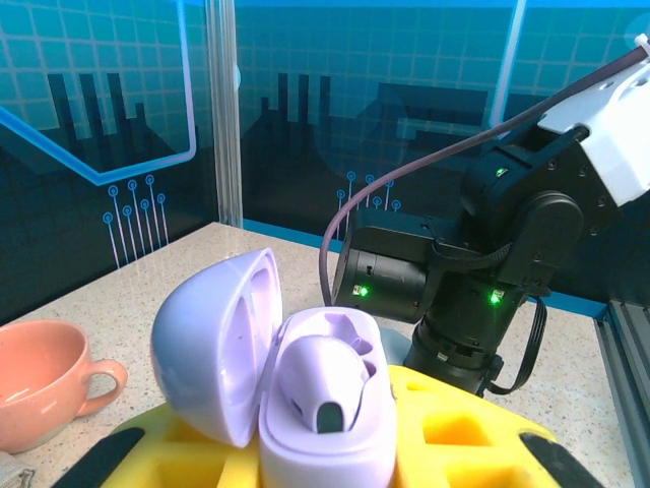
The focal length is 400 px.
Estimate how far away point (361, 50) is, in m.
0.651
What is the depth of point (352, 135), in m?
0.711
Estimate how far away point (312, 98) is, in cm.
71.7
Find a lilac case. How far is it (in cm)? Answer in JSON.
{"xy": [327, 466], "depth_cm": 4.9}
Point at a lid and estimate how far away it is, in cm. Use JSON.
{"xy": [218, 347], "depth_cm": 5.3}
